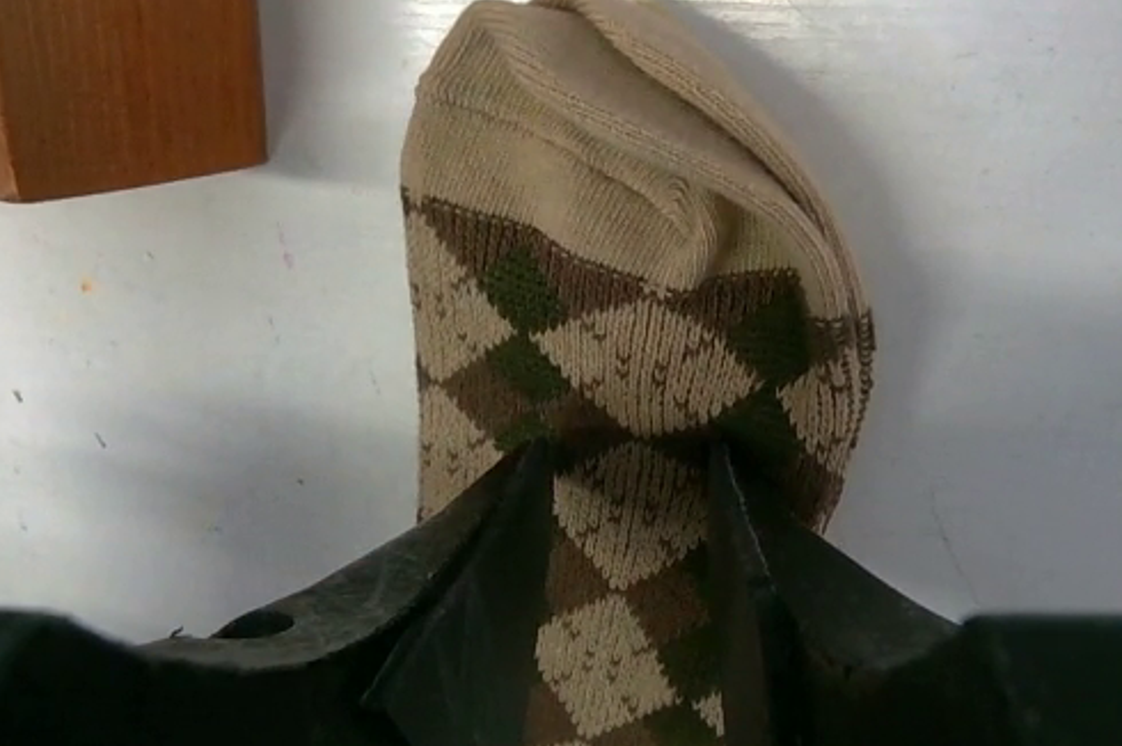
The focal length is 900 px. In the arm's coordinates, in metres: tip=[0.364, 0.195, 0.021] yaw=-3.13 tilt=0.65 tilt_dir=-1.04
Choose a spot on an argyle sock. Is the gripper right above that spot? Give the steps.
Argyle sock: pixel (637, 296)
Spot straight below the gripper: (627, 466)
Offset right in the image ≈ 0.002 m
Offset up in the image ≈ 0.030 m
Image right, in the arm's axes = (cos(yaw), sin(yaw)) = (cos(-3.13), sin(-3.13)) = (-1.000, -0.012)
Image up, in the arm's axes = (-sin(yaw), cos(yaw)) = (0.012, -1.000)
Move = offset right × image right + offset up × image up = 0.002 × (-1.000, -0.012) + 0.030 × (0.012, -1.000) = (-0.002, -0.030) m
Target = tip + move = (0.364, 0.195) + (-0.002, -0.030) = (0.362, 0.165) m
Distance to move = √((-0.002)² + (-0.030)²) = 0.030 m
Lined up (within 0.02 m)? 0.030 ≥ 0.02, so no
